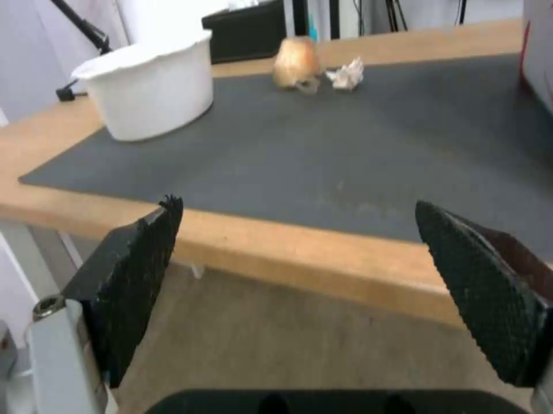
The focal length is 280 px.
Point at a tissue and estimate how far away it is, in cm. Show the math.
Position in the image: (345, 75)
Endpoints: (332, 83), (363, 69)
Span in pixels = √((363 - 332)² + (83 - 69)²) = 34 px
Actual span ≈ 5.2 cm
Distance from the camera = focal length × actual span / span in pixels = 280 × 5.2 / 34 = 42.8 cm
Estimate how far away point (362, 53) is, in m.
0.604
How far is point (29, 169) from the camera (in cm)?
44.9
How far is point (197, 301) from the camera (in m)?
1.188
